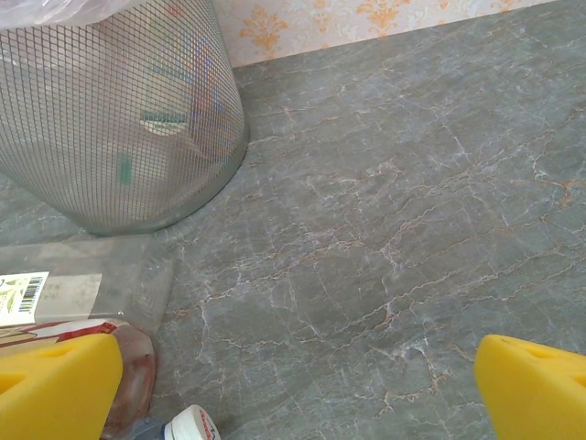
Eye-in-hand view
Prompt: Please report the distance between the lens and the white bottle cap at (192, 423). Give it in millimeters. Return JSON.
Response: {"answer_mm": 199}

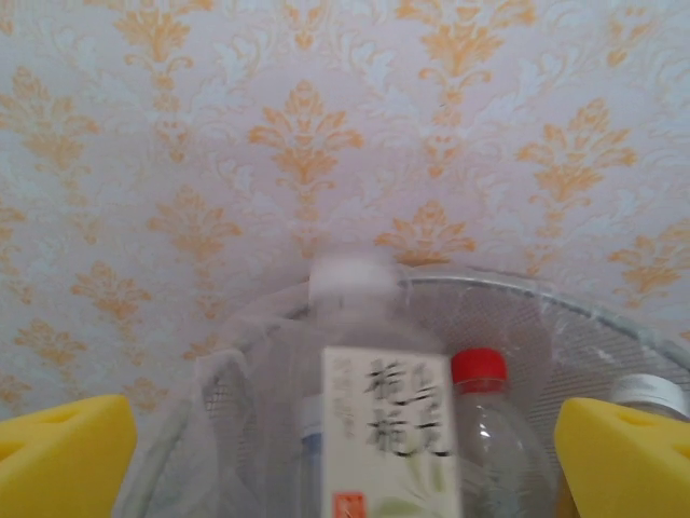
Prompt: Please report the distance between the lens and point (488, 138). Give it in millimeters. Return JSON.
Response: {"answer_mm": 216}

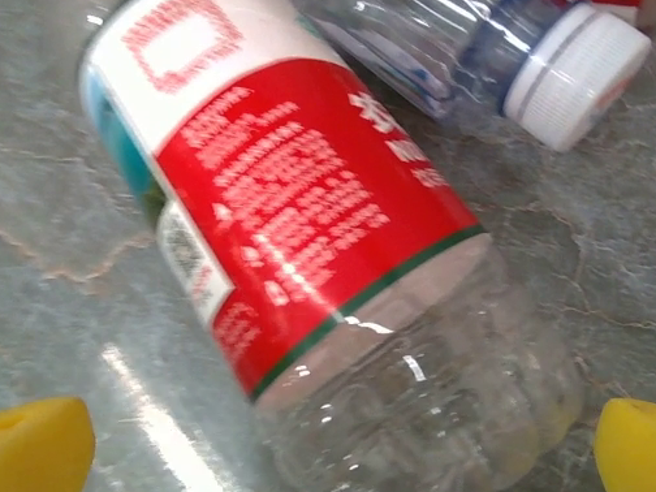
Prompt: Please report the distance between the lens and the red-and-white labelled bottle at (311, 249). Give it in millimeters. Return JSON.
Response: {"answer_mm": 93}

